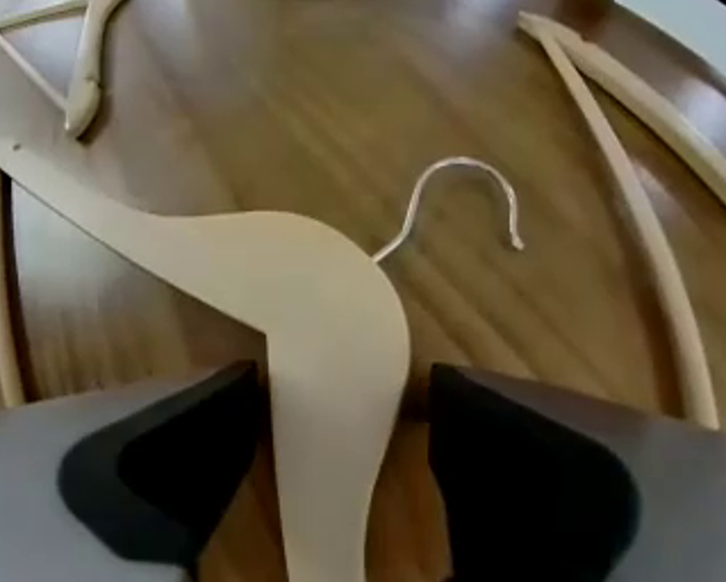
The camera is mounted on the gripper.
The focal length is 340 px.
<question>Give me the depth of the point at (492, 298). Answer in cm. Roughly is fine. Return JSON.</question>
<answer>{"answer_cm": 14}</answer>
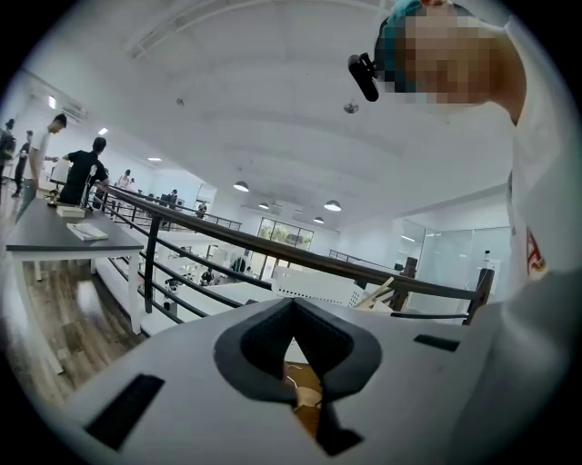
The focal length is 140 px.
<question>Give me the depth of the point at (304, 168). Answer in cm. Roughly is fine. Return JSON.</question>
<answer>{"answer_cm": 452}</answer>
